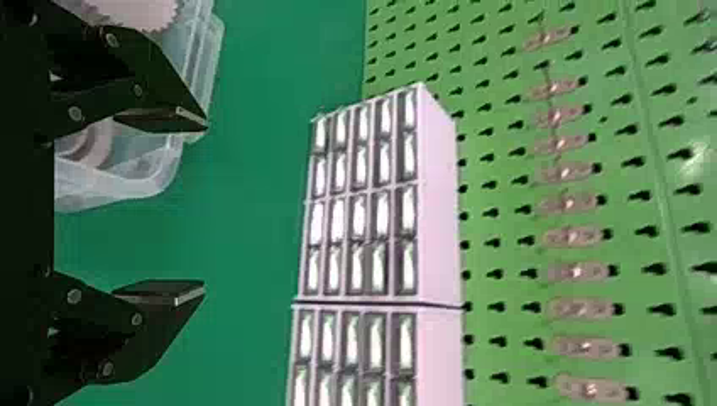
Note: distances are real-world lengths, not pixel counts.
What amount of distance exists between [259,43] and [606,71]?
552 millimetres

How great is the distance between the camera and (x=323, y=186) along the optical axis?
61.7cm

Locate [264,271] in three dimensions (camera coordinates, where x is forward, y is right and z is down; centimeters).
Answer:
(54.7, -14.3, 9.8)

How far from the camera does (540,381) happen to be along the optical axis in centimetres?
51.0

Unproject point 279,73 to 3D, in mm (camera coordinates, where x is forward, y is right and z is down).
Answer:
(633, -139, -231)

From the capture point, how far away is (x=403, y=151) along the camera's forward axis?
0.547 metres

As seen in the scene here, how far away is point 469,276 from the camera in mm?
597

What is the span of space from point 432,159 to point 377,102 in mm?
134

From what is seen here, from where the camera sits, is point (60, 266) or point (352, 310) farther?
point (352, 310)

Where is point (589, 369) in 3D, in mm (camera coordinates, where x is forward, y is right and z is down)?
(472, 299, 213)

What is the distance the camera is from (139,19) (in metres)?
0.330

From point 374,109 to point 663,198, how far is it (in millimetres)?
424

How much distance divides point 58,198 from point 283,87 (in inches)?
15.94

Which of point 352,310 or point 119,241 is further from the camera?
point 352,310

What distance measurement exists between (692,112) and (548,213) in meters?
0.221

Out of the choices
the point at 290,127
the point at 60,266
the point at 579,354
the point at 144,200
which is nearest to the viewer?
the point at 60,266

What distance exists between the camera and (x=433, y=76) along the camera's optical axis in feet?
2.457

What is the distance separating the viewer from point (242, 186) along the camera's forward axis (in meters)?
0.536

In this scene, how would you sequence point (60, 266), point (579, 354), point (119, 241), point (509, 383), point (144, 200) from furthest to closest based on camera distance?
point (509, 383)
point (579, 354)
point (144, 200)
point (119, 241)
point (60, 266)

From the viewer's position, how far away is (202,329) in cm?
45.3

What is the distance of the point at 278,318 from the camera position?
55.5 centimetres

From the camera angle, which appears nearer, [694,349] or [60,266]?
[60,266]

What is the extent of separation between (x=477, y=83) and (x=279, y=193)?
16.39 inches
